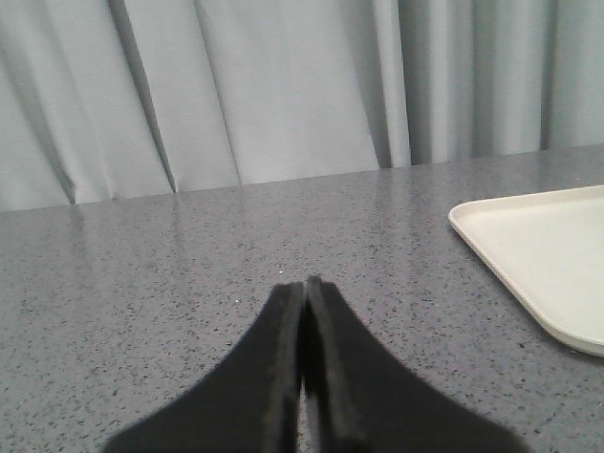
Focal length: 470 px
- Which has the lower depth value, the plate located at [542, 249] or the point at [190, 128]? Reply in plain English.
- Pretty sure it's the plate located at [542, 249].
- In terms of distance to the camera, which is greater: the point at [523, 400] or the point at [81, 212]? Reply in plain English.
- Looks like the point at [81, 212].
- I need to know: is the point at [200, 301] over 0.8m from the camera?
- No
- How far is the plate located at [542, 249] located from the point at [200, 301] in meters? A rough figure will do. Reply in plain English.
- Straight line: 0.26m.
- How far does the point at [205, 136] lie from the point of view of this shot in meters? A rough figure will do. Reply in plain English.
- Maybe 0.61m.
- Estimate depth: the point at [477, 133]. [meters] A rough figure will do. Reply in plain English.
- I'd say 0.66m.
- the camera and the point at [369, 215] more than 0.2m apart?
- Yes
